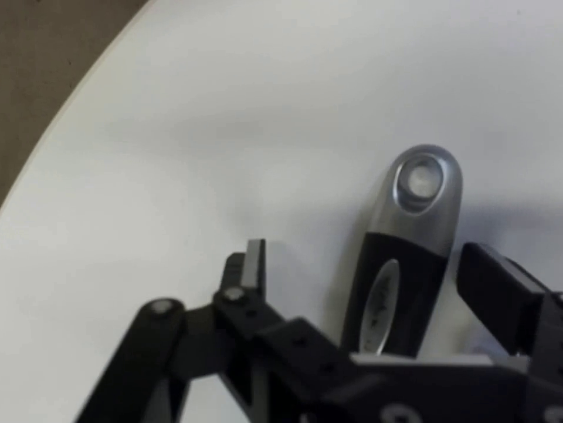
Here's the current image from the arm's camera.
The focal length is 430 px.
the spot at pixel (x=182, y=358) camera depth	4.2 inches
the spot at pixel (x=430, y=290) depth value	5.8 inches
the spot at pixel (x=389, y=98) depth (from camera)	6.3 inches
